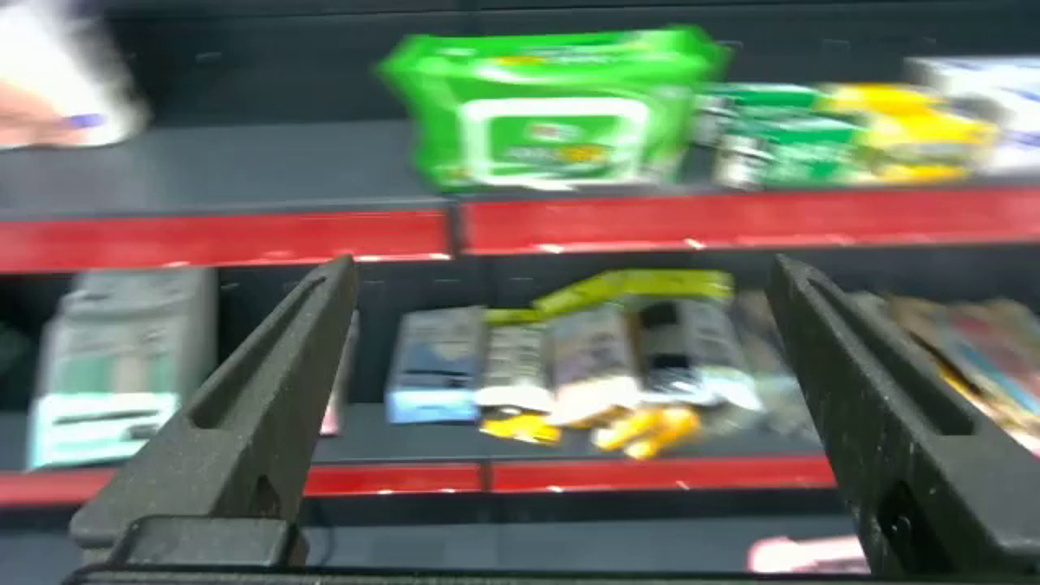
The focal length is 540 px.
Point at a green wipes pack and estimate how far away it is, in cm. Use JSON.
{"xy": [554, 111], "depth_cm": 35.2}
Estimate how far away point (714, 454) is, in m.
0.69
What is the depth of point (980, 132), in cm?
39.4
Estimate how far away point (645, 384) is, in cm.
68.6
